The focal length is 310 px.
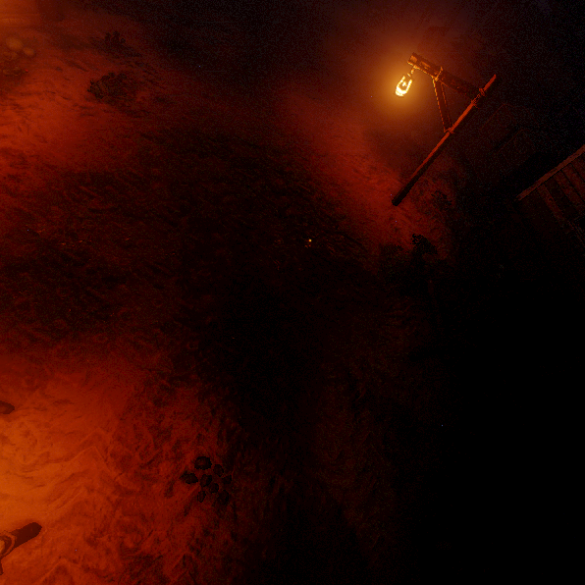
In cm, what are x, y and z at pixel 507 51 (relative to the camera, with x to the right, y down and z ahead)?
(785, -878, 1106)

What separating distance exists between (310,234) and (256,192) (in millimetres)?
1566

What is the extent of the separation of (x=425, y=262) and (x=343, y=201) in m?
2.56

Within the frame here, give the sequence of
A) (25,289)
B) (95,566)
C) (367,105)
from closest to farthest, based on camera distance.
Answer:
(95,566) < (25,289) < (367,105)

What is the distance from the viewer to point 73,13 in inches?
318

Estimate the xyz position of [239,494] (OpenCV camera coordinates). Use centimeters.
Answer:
(-75, 288, 459)

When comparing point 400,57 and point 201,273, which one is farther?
point 400,57

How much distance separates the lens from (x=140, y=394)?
4.79m

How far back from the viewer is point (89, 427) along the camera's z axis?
4437 millimetres

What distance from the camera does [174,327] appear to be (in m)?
5.35

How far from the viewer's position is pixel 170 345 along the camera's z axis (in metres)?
5.21

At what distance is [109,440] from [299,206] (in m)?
5.71

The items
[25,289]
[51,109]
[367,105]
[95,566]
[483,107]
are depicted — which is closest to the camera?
[95,566]

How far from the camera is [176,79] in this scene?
811 centimetres

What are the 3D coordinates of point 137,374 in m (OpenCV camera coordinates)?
(-2.36, 1.25, 4.89)

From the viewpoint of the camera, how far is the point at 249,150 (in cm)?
773

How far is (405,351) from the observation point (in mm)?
6447

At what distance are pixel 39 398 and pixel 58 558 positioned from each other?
6.28 ft

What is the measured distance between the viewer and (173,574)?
4043 mm

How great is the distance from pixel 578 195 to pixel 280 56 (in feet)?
30.6

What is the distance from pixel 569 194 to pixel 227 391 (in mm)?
8503

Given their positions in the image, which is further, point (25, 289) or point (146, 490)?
point (25, 289)

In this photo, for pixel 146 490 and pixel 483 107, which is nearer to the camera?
pixel 146 490
